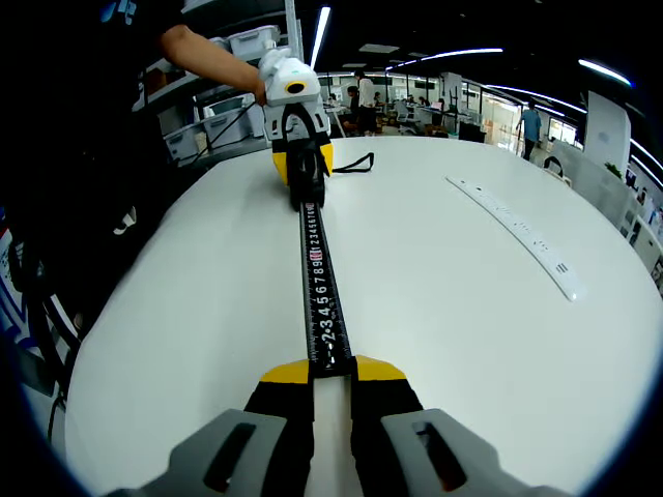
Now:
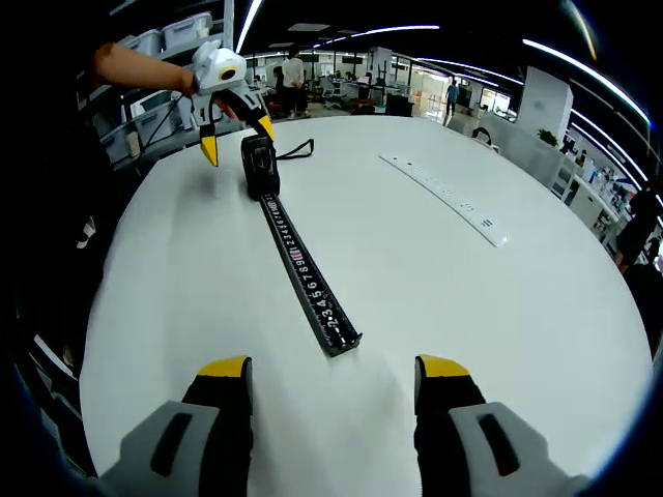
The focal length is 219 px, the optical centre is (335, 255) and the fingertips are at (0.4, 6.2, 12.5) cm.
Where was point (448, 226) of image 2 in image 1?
[517, 267]
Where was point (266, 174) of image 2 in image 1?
[310, 181]
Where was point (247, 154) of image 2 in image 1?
[289, 157]
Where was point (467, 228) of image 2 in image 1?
[539, 270]
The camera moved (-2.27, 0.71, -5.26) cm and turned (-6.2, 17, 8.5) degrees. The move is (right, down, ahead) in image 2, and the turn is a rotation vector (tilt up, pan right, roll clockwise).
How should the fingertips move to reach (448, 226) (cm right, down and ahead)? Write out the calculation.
Same point in image 1: (517, 267)
Lens distortion: too large to triangulate
Estimated depth ≈ 26.8 cm
Right of the camera ≈ 15.2 cm
Down from the camera ≈ -3.9 cm
Offset = (right, down, depth) - fingertips = (15.2, -3.9, 26.8) - (0.4, 6.2, 12.5) = (14.8, -10.1, 14.3) cm
If I closed now, would that point be between the fingertips? no
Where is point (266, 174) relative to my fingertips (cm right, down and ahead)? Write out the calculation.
Same point in image 1: (310, 181)
Lens distortion: too large to triangulate
Estimated depth ≈ 27.3 cm
Right of the camera ≈ -9.4 cm
Down from the camera ≈ -11.0 cm
Offset = (right, down, depth) - fingertips = (-9.4, -11.0, 27.3) - (0.4, 6.2, 12.5) = (-9.8, -17.2, 14.8) cm
If I closed now, would that point be between the fingertips? no
